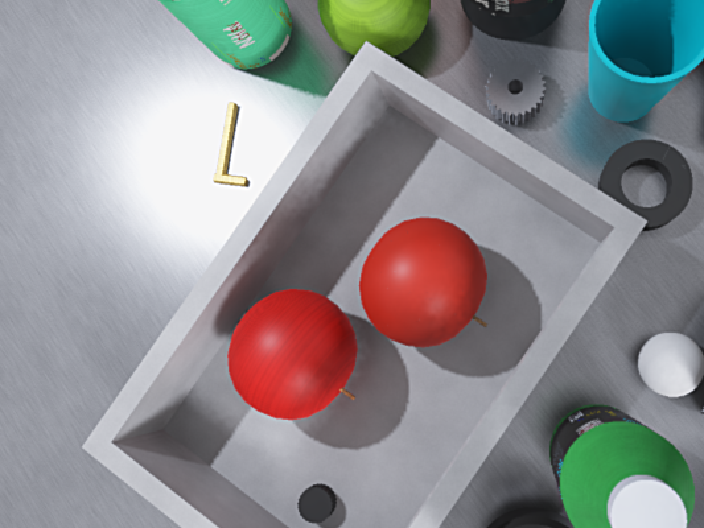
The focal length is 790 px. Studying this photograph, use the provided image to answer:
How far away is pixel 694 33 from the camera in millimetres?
434

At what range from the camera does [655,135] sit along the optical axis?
0.516m

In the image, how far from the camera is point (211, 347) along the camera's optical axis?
0.544 meters

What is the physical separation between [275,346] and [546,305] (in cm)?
18.1

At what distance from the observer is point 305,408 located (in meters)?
0.480

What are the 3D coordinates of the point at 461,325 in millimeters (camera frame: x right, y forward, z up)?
(66, 474, -37)

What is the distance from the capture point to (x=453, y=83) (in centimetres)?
54.7

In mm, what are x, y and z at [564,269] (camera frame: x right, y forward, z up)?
(141, 517, -4)

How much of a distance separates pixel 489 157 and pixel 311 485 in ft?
0.809

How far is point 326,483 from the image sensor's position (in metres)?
0.534

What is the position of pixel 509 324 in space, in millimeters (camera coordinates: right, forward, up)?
(104, 521, -40)

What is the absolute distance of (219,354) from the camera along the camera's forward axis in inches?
21.97

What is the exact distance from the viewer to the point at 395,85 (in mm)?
478

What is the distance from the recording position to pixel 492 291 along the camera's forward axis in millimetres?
525
